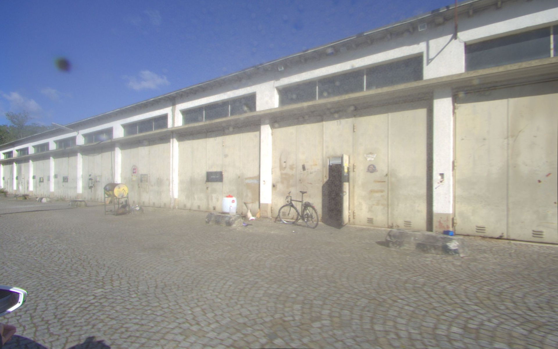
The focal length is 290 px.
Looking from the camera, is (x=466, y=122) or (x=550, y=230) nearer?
(x=550, y=230)

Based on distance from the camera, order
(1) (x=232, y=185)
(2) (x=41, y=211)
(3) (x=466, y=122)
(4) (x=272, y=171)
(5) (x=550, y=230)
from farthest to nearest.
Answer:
(2) (x=41, y=211) > (1) (x=232, y=185) > (4) (x=272, y=171) > (3) (x=466, y=122) > (5) (x=550, y=230)

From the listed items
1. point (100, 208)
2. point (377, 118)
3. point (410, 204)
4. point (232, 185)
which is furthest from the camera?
point (100, 208)

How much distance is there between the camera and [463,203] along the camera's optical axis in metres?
7.33

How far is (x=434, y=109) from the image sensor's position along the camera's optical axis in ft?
25.4

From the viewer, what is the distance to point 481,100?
715cm

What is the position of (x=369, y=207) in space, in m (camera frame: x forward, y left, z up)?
(8.76, -2.78, -0.82)

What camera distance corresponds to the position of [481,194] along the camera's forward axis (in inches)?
281

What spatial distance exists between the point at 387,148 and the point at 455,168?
6.01ft

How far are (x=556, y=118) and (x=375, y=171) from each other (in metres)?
4.12

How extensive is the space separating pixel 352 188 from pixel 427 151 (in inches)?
93.2

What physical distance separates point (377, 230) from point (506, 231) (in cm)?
298

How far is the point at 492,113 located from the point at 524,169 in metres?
1.47

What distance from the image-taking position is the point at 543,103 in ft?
21.2

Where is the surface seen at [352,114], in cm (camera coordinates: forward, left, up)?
(910, -234, 200)

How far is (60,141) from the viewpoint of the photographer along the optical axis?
2485cm

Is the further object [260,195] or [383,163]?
[260,195]

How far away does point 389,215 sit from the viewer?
27.5ft

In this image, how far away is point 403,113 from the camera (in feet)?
26.9

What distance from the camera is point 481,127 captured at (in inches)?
281

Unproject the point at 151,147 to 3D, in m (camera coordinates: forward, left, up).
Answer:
(16.01, 7.16, 1.75)

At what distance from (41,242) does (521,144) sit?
458 inches

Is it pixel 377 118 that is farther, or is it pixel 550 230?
pixel 377 118
